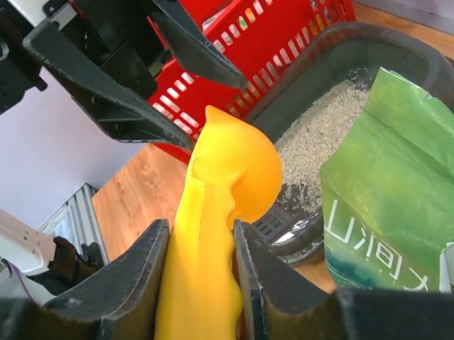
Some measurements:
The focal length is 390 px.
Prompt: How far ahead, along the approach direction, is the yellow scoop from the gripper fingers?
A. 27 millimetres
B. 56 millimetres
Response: A. 27 millimetres

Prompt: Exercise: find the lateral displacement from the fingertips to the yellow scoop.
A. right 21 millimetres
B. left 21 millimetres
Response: A. right 21 millimetres

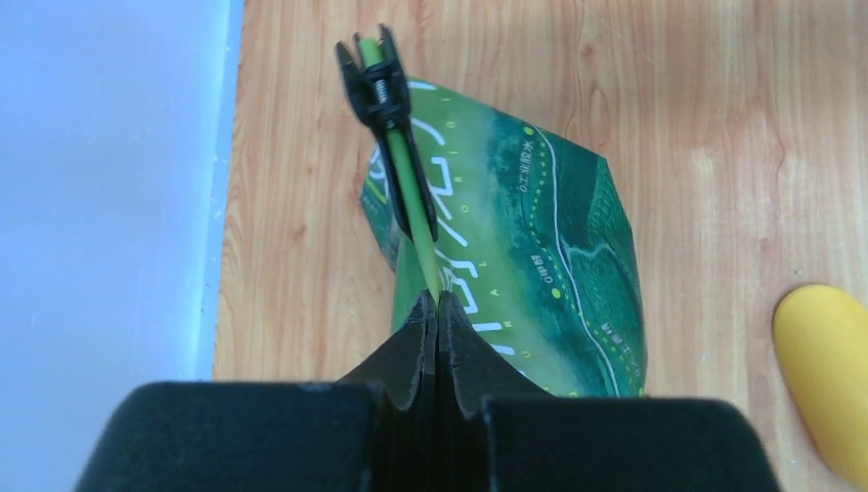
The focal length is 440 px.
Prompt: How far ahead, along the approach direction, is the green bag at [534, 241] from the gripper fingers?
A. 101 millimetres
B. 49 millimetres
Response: B. 49 millimetres

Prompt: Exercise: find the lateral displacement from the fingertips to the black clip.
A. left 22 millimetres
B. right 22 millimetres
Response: A. left 22 millimetres

